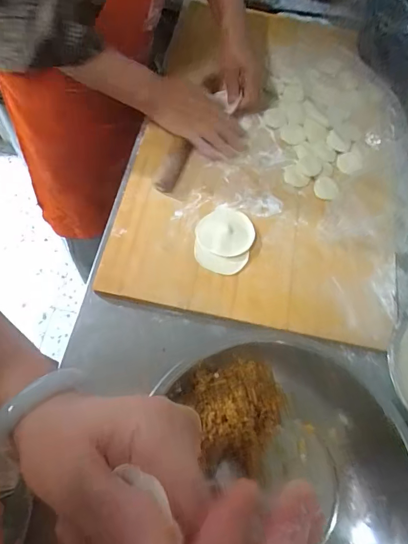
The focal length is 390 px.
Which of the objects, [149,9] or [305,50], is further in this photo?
[305,50]

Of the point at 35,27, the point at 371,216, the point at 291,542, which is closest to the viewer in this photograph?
the point at 291,542

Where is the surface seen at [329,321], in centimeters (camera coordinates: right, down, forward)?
(16.8, 6.6, 52.4)

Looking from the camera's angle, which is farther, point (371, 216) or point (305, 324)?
point (371, 216)

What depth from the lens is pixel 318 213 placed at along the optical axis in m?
0.586

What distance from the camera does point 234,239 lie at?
1.830 feet

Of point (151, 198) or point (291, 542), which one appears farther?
point (151, 198)

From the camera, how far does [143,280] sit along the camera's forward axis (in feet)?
1.703

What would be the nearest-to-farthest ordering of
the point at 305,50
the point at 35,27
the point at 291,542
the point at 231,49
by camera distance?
1. the point at 291,542
2. the point at 35,27
3. the point at 231,49
4. the point at 305,50

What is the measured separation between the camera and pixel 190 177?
1.946 feet

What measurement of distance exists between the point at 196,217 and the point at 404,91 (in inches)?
16.56

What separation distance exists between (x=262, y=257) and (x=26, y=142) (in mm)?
507

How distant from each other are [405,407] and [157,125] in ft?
1.721

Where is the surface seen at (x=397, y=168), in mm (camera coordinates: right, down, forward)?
(299, -160, 603)

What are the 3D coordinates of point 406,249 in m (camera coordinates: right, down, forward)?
(0.290, -0.032, 0.558)

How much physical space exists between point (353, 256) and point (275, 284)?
125 mm

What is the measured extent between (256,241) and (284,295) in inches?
3.43

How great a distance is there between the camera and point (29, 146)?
745 millimetres

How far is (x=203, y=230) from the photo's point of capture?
0.557 metres

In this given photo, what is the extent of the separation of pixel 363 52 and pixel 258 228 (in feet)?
1.421

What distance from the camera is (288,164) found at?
2.065ft

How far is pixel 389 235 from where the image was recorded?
0.563m

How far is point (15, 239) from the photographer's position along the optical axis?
58.50 inches
